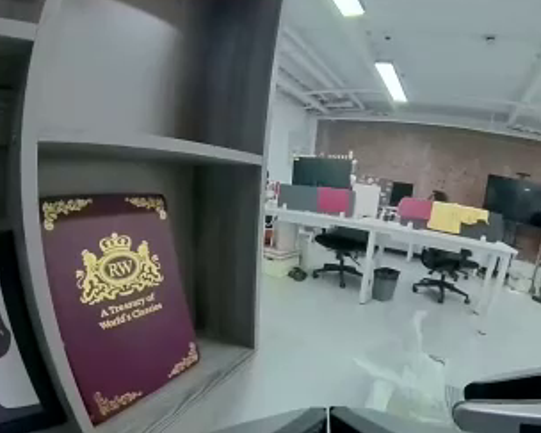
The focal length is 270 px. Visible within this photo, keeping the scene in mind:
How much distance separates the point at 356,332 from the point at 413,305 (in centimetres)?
91.9

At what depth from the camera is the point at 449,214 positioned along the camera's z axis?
1.847 metres

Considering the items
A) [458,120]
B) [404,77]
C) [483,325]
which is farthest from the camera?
[458,120]

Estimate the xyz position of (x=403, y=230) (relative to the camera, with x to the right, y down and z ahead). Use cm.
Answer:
(104.2, 8.8, 196.7)

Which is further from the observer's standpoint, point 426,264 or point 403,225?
point 426,264

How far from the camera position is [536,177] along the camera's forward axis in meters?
3.234

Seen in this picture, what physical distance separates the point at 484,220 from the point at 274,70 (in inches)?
83.47

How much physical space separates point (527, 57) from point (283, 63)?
314.5 cm

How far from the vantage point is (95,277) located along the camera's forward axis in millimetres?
250

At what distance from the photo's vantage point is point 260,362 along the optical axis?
35.1cm

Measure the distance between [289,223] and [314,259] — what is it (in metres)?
0.649

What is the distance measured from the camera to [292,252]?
3.174 m

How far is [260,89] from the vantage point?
0.348 metres

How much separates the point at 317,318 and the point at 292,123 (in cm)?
398.8

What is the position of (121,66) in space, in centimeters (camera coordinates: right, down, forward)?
(-18.2, -18.4, 30.7)

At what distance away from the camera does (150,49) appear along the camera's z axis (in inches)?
13.01

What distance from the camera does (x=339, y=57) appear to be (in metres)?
3.491

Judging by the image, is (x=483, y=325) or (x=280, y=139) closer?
(x=483, y=325)

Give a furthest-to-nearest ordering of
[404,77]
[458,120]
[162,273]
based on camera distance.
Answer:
[458,120] → [404,77] → [162,273]

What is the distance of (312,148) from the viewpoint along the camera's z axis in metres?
5.547

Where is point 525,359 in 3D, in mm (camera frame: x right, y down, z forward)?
(1934, 1025, 1291)

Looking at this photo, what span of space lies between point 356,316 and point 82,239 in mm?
2203

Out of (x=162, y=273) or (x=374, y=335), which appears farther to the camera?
(x=374, y=335)
